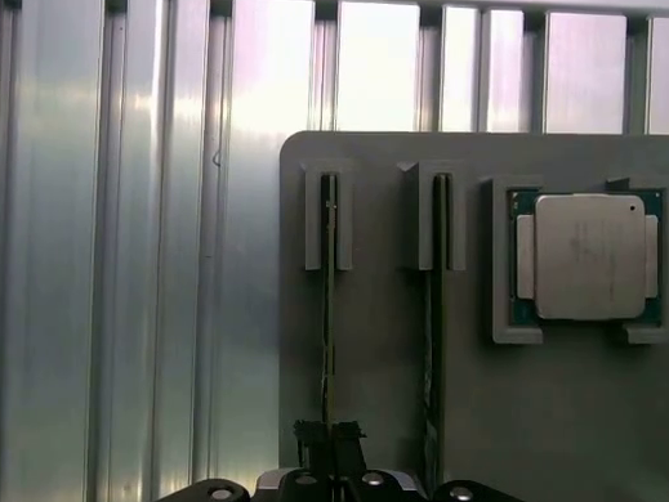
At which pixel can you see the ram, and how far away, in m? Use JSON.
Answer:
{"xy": [330, 322], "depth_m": 0.165}

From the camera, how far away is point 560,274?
176 millimetres

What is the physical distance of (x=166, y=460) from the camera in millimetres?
187

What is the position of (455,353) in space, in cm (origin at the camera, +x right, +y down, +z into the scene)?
(4.3, 3.7, 18.5)

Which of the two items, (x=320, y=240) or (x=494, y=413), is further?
(x=494, y=413)

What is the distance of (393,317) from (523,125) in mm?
90

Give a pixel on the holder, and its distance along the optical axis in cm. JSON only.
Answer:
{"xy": [383, 322], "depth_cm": 18.3}

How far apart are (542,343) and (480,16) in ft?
0.41

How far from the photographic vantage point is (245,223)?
0.19 metres

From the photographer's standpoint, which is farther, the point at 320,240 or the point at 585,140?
the point at 585,140

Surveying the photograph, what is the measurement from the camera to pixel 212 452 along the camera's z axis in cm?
18.8

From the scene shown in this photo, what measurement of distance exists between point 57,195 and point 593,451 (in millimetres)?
221

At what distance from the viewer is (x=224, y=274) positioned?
0.19 meters

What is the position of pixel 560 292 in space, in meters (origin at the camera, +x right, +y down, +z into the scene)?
(0.076, 0.014, 0.176)

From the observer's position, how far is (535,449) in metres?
0.19

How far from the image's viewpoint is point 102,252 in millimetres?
186

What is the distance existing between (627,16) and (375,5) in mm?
98

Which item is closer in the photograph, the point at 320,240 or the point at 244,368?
the point at 320,240

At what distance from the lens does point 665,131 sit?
200mm
